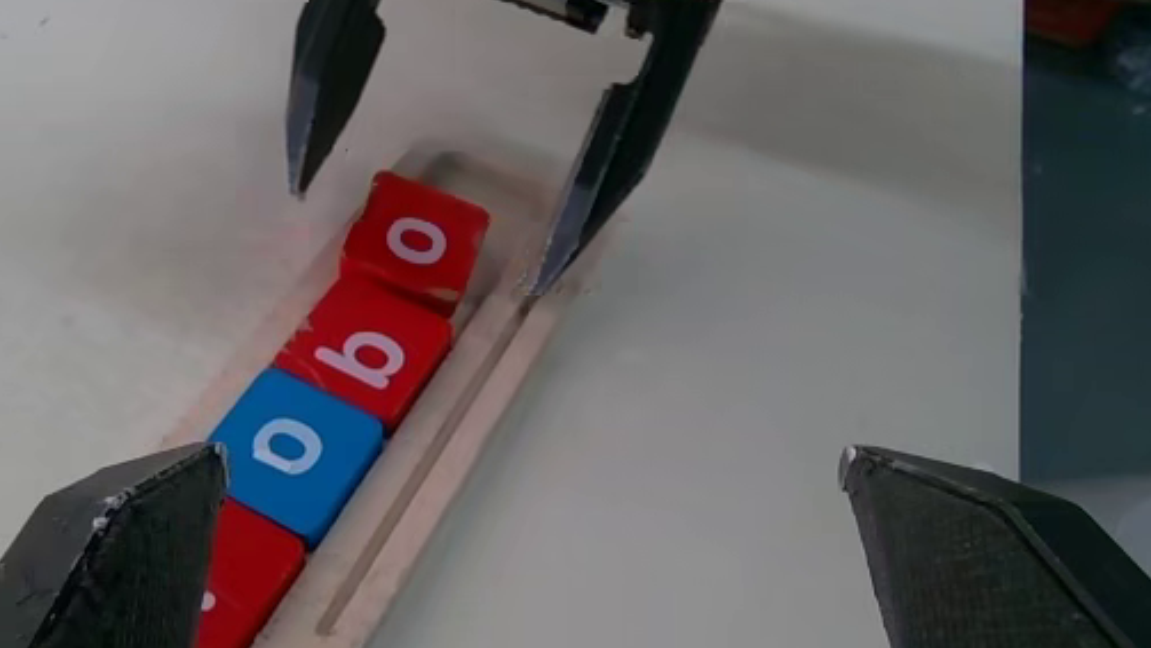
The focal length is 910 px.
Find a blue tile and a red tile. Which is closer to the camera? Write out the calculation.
Blue tile: pixel (300, 449), depth ≈ 19.2 cm
Red tile: pixel (417, 234), depth ≈ 21.8 cm
Comparison: 19.2 < 21.8
Closer: blue tile
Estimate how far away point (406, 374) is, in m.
0.20
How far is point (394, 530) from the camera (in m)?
0.19
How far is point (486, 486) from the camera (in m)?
0.20
